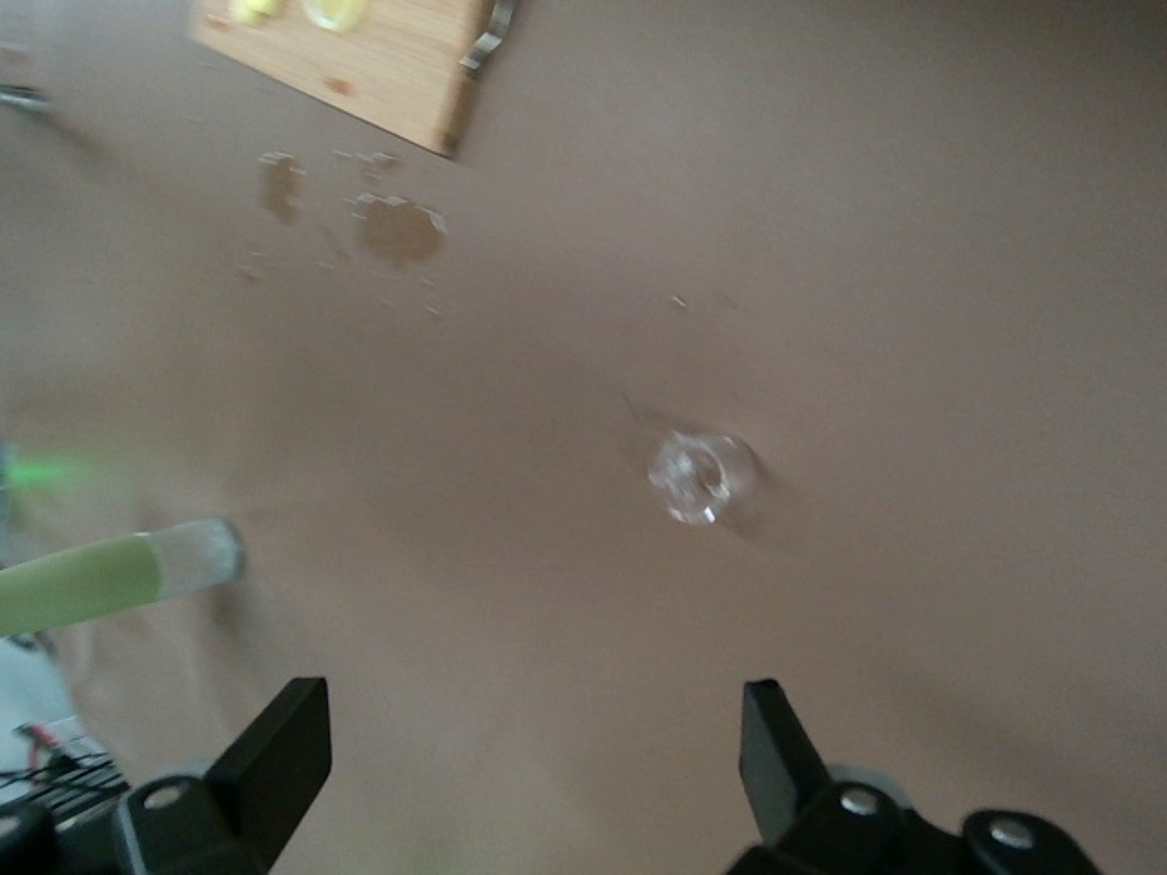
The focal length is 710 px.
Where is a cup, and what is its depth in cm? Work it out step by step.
Pixel: (704, 474)
Endpoints: (663, 498), (741, 441)
Span in the image = √((741 − 663)² + (498 − 441)²) = 97 px
True span ≈ 6.8 cm
Distance = focal length × true span / span in the image = 710 × 6.8 / 97 = 49.8 cm
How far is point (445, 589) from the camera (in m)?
0.605
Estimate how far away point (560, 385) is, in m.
0.523
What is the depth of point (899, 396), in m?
0.405
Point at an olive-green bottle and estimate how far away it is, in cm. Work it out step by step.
Pixel: (112, 576)
Endpoints: (107, 539), (127, 610)
Span in the image = √((127 − 107)² + (610 − 539)²) = 74 px
True span ≈ 6.9 cm
Distance = focal length × true span / span in the image = 710 × 6.9 / 74 = 66.2 cm
